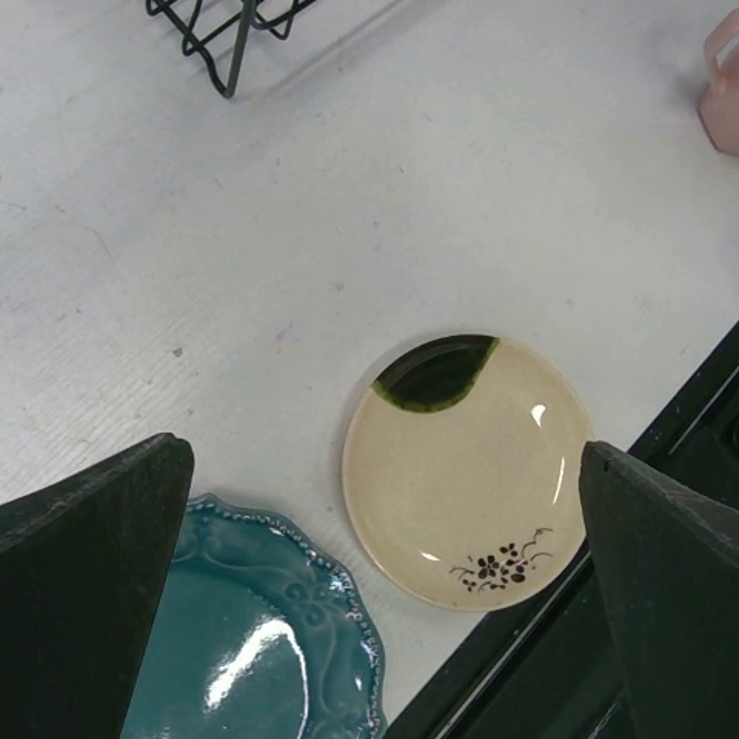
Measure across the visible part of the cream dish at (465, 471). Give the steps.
Actual size ≈ 15.1 cm
Edge pixels: (456, 609), (473, 334)
Apparent size = √((473 - 456)² + (609 - 334)²) = 276 px
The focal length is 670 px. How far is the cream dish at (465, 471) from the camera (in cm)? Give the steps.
Depth = focal length · actual size / apparent size = 670 · 15.1 / 276 = 36.7 cm
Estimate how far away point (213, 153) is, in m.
0.362
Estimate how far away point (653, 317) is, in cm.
43.4
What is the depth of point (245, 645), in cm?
33.2
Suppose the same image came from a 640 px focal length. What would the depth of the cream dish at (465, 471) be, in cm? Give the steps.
Depth = focal length · actual size / apparent size = 640 · 15.1 / 276 = 35.0 cm
